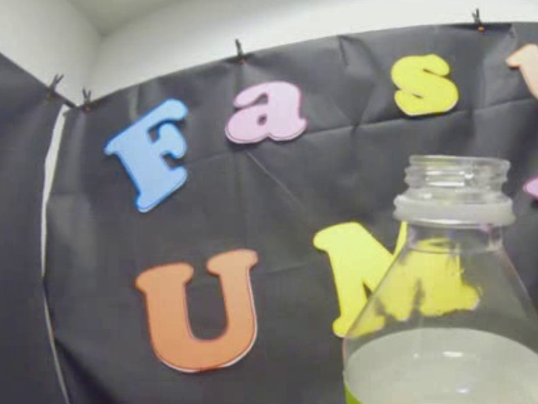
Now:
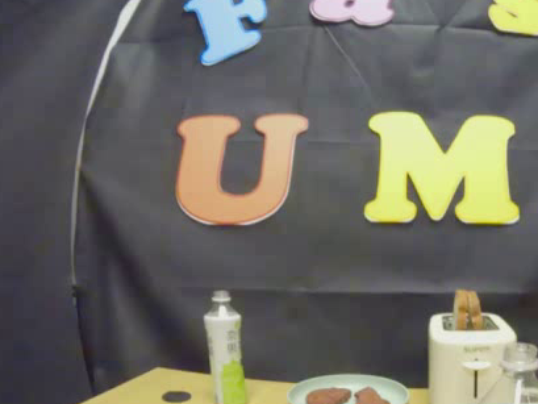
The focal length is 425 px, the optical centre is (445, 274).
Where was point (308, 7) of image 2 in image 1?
[223, 131]
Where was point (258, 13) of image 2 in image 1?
[178, 148]
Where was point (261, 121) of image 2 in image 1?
[212, 262]
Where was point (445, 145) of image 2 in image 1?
[390, 247]
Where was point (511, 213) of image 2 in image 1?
[471, 296]
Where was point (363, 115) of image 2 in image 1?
[306, 235]
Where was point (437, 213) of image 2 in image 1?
[403, 315]
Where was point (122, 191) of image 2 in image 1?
[101, 352]
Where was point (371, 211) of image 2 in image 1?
[340, 327]
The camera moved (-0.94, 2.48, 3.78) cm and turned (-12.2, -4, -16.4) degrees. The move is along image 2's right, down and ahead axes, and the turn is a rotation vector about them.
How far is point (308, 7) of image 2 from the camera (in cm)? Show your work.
In image 1: (223, 131)
Lens distortion: too large to triangulate
Depth by eye ≈ 80.7 cm
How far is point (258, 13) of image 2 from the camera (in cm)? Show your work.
In image 1: (178, 148)
Lens distortion: too large to triangulate
Depth by eye ≈ 78.4 cm
